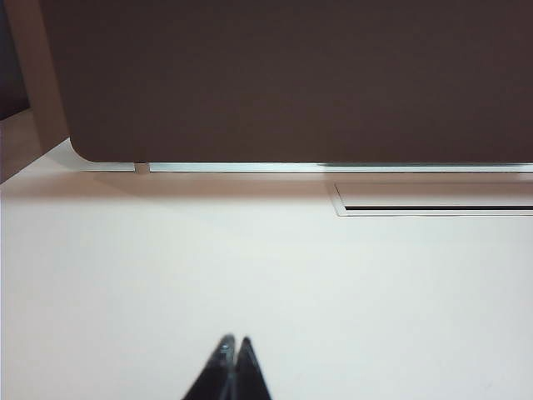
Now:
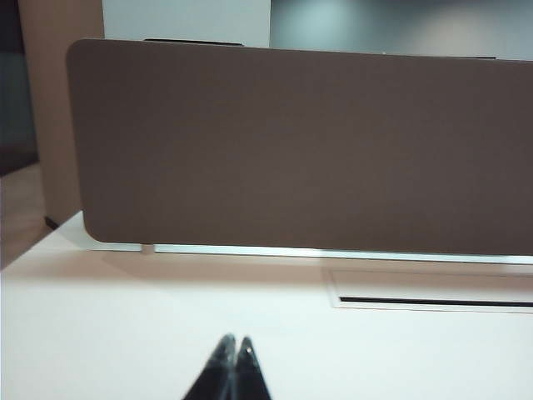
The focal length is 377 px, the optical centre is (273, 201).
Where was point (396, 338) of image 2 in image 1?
[406, 241]
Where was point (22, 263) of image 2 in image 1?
[10, 185]
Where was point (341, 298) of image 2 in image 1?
[346, 208]
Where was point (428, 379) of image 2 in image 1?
[440, 276]
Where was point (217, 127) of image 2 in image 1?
[206, 21]
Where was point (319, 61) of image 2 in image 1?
out of view
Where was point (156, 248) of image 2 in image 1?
[150, 168]
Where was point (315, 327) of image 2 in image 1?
[319, 233]
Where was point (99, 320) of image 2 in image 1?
[92, 232]
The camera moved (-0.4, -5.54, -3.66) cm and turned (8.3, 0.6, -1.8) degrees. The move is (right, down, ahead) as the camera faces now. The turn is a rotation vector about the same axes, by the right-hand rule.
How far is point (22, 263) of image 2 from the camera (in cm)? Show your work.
Same point in image 1: (10, 185)
Lens distortion: small
Without the rotation = (10, 185) rotated by (-8.3, -0.6, 1.8) degrees = (3, 231)
Disparity in y = 231 - 263 = -32 px
Pixels from centre = 231 - 201 = 30 px
Depth = (focal length · move down - pixels from centre · move ahead) / disparity = (377 · (-5.54) - 30 · (-3.66)) / (-32) = (-2088.58 - (-109.8)) / (-32) = -1978.78 / (-32) = 61.8 cm
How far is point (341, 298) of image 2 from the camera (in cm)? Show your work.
Same point in image 1: (346, 208)
Lens distortion: small
Without the rotation = (346, 208) rotated by (-8.3, -0.6, 1.8) degrees = (342, 265)
Disparity in y = 265 - 298 = -33 px
Pixels from centre = 265 - 201 = 64 px
Depth = (focal length · move down - pixels from centre · move ahead) / disparity = (377 · (-5.54) - 64 · (-3.66)) / (-33) = (-2088.58 - (-234.24)) / (-33) = -1854.34 / (-33) = 56.2 cm
